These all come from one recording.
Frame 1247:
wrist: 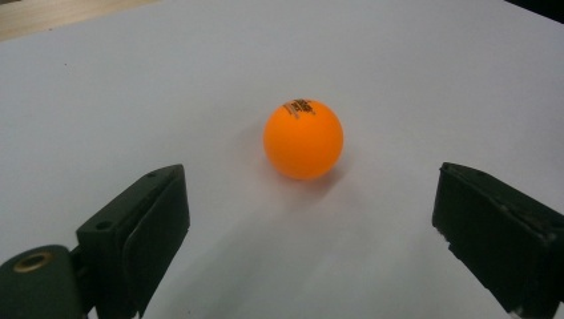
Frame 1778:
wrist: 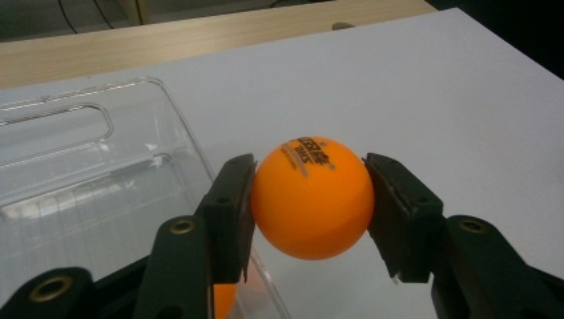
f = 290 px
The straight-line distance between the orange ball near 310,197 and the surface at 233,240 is 22mm.
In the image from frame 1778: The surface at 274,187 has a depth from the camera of 72mm.
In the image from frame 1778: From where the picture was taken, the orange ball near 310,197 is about 68mm away.
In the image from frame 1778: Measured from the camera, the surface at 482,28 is 493mm away.
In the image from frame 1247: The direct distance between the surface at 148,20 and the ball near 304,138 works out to 187mm.
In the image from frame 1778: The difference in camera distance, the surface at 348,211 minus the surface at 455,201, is -196mm.
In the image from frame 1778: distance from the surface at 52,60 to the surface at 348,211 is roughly 362mm
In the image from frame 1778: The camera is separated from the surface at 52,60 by 299mm.
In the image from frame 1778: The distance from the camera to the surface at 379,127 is 305mm.
